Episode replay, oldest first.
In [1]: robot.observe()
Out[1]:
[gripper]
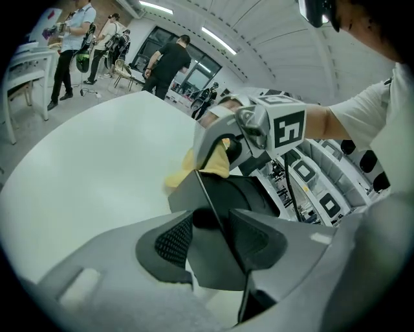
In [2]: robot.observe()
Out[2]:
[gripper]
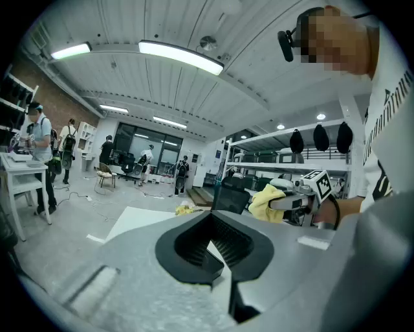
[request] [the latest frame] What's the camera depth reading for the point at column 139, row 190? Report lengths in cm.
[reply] 288.6 centimeters
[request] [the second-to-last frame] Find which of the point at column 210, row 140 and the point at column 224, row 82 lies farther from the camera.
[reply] the point at column 224, row 82
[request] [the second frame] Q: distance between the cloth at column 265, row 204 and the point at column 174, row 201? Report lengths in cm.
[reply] 316.6 centimeters
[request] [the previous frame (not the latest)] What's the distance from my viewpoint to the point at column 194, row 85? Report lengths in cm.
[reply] 366.3 centimeters
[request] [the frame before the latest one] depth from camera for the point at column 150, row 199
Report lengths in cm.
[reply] 16.0 centimeters
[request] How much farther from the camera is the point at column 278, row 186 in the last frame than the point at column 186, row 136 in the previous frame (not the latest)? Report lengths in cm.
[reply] 57.4 centimeters
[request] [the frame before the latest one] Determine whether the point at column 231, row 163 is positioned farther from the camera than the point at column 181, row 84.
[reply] nope
